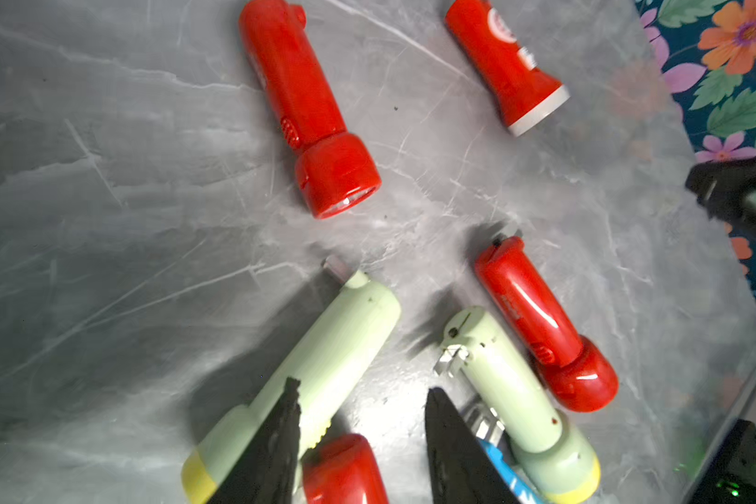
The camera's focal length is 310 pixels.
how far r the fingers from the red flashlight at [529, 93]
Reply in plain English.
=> 9.9 inches, roughly.
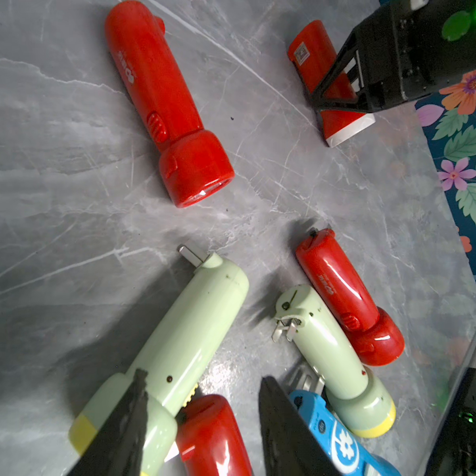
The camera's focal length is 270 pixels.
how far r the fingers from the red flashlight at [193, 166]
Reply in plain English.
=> 4.4 inches, roughly.
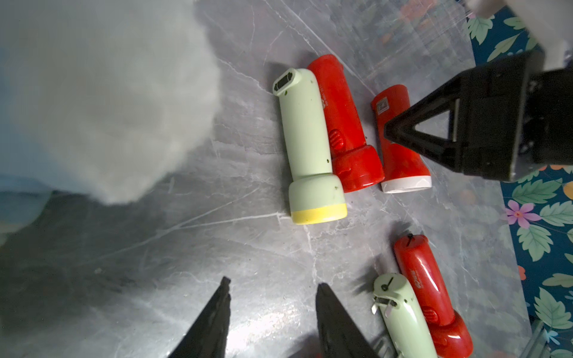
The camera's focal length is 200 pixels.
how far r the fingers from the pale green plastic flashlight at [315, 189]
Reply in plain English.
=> 3.0 inches, roughly.
